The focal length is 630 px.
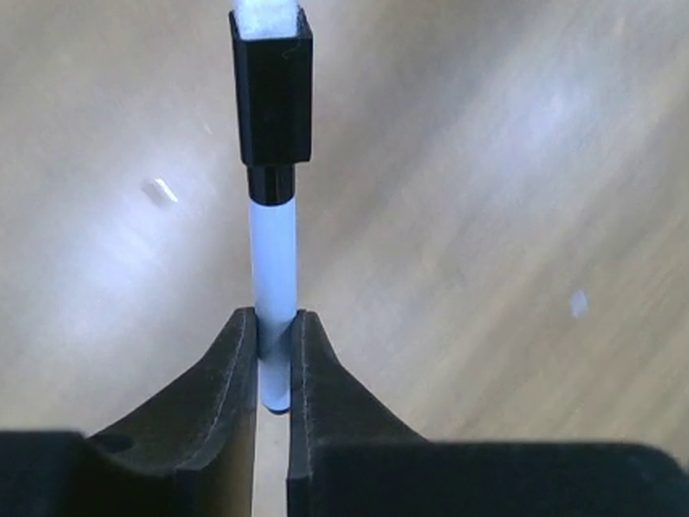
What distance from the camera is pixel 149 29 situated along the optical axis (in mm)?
285

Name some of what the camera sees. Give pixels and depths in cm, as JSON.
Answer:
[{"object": "pen", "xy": [271, 238], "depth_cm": 12.3}]

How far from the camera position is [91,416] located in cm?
30.4

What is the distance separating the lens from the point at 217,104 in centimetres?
29.3

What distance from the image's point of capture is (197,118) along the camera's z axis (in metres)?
0.29

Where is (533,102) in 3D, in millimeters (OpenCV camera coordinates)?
(92, -77, 314)

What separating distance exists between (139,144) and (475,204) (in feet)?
0.54

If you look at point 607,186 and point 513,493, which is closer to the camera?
point 513,493

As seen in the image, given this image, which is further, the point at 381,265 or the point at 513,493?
the point at 381,265

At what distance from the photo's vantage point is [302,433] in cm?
8.0

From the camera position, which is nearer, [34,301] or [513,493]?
[513,493]

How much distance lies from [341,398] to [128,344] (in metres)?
0.23

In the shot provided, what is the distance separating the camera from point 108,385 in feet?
0.99

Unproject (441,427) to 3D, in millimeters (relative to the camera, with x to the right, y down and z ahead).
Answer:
(49, 86, 329)

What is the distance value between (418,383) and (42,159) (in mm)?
213

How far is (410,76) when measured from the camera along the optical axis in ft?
1.00

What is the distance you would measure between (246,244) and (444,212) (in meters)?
0.10

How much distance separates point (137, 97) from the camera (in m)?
0.29
